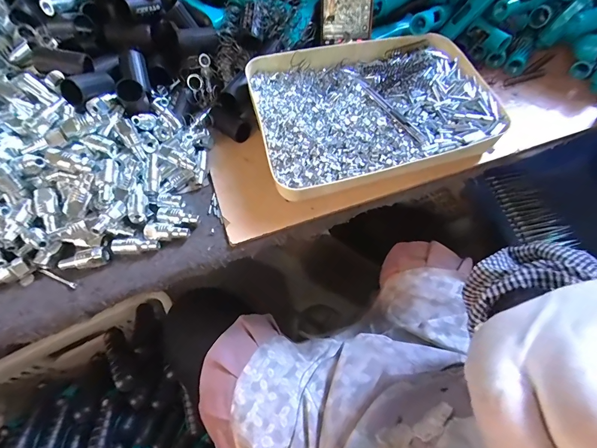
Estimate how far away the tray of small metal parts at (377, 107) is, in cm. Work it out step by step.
Opposite edges: (264, 151), (493, 92)
Real size: about 33.8 cm
Apparent size = sqrt((493 - 264)^2 + (151 - 92)^2) = 236 px
Focal length: about 310 px
Depth = focal length * real size / apparent size = 310 * 33.8 / 236 = 44.4 cm
